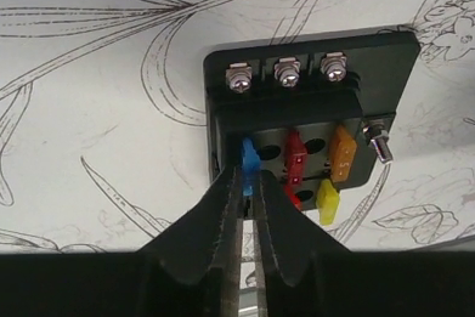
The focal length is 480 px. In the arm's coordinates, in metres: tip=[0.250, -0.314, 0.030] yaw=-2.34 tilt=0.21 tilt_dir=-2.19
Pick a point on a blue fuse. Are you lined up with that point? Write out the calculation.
Blue fuse: at (249, 159)
Going straight down, the gripper lands at: (232, 176)
Error right in the image ≈ 0.005 m
Error up in the image ≈ 0.008 m
Image right, in the arm's axes = (cos(yaw), sin(yaw)) = (cos(-2.34), sin(-2.34)) = (-0.696, -0.718)
Image up, in the arm's axes = (-sin(yaw), cos(yaw)) = (0.718, -0.696)
Move = error right * image right + error up * image up = 0.005 * (-0.696, -0.718) + 0.008 * (0.718, -0.696) = (0.002, -0.009) m
Target = tip + move = (0.250, -0.314) + (0.002, -0.009) = (0.252, -0.323) m
Length of the move = sqrt(0.002^2 + (-0.009)^2) = 0.009 m
Lined up (within 0.02 m)? 0.009 < 0.02, so yes
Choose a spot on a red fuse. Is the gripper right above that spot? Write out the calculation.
Red fuse: at (295, 154)
Going straight down, the gripper lands at: (232, 176)
Error right in the image ≈ 0.020 m
Error up in the image ≈ 0.005 m
Image right, in the arm's axes = (cos(yaw), sin(yaw)) = (cos(-2.34), sin(-2.34)) = (-0.696, -0.718)
Image up, in the arm's axes = (-sin(yaw), cos(yaw)) = (0.718, -0.696)
Move = error right * image right + error up * image up = 0.020 * (-0.696, -0.718) + 0.005 * (0.718, -0.696) = (-0.010, -0.018) m
Target = tip + move = (0.250, -0.314) + (-0.010, -0.018) = (0.240, -0.332) m
Length of the move = sqrt((-0.010)^2 + (-0.018)^2) = 0.021 m
Lined up (within 0.02 m)? 0.021 >= 0.02, so no
